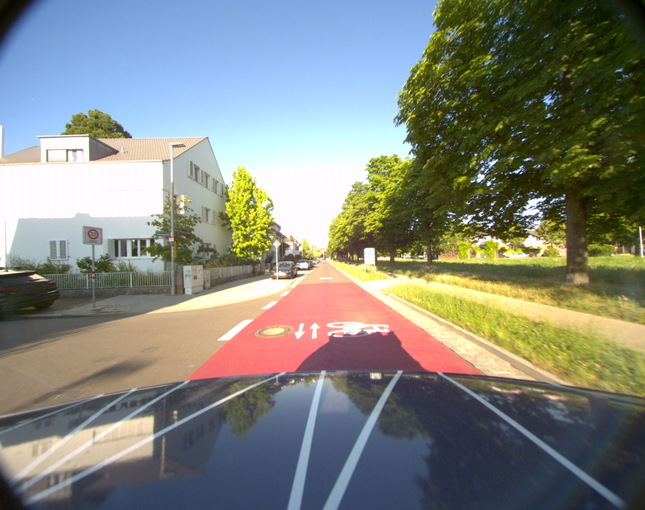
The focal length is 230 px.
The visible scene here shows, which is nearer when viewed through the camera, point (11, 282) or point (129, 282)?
point (11, 282)

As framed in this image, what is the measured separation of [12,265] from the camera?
13.5 meters

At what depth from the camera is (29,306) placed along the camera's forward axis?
7.76 m

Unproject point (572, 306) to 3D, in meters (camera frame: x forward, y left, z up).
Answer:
(6.04, -6.63, -1.30)

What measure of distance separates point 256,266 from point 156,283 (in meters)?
12.0

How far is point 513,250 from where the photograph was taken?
69.2m

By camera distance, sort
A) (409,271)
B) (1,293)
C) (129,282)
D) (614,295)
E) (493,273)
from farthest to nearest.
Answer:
(409,271), (493,273), (129,282), (1,293), (614,295)

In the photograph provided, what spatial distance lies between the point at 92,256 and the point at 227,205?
940 centimetres

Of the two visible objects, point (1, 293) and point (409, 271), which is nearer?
point (1, 293)

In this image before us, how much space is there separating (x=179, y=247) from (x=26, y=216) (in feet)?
33.7

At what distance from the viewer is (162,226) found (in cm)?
1180

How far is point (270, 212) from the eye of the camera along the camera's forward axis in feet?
78.2

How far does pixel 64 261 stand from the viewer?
13.4 meters

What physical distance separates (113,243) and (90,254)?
1.47m

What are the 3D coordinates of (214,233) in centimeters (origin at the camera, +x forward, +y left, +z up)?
(1986, 954, 210)

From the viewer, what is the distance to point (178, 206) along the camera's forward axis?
40.2ft

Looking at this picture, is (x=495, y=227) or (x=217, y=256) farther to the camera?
(x=217, y=256)

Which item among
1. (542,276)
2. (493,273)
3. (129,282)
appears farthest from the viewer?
(493,273)

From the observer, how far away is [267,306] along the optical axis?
8.70 m

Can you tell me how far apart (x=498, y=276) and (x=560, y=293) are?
832 cm

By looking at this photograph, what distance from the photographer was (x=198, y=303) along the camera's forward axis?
9.74 m

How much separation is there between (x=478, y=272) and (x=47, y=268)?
86.0 ft

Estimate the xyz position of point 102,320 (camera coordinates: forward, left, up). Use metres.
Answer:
(7.72, 7.55, -2.15)
